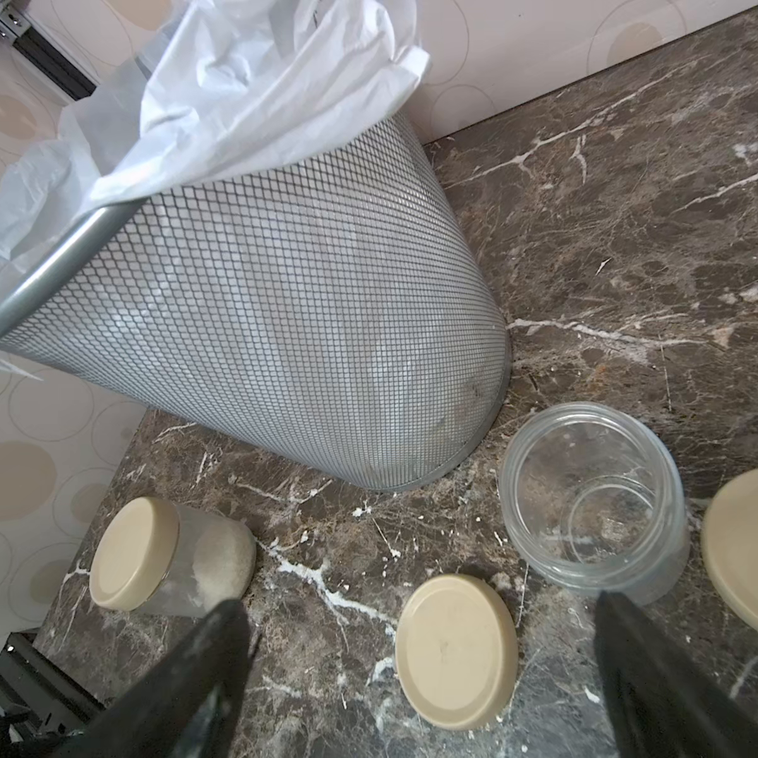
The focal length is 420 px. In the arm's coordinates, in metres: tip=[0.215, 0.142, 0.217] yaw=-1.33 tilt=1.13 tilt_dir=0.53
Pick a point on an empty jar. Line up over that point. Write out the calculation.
Empty jar: at (595, 499)
Spot straight below the gripper: (611, 657)
Error right in the picture ~ 0.010 m (measured parallel to the ground, though from here the point appears left of the landing spot)
Error up in the picture ~ 0.083 m
Picture right, in the arm's axes = (cos(yaw), sin(yaw)) = (cos(-1.33), sin(-1.33)) = (0.238, -0.971)
Picture up, in the arm's axes = (-sin(yaw), cos(yaw)) = (0.971, 0.238)
Move = error right * picture right + error up * picture up = 0.010 * (0.238, -0.971) + 0.083 * (0.971, 0.238) = (0.083, 0.010) m
New position = tip + move = (0.215, 0.142) + (0.083, 0.010) = (0.298, 0.152) m
Length of the move = sqrt(0.083**2 + 0.010**2) = 0.084 m
Lined up before the move (within 0.02 m)? 0.084 >= 0.02, so no
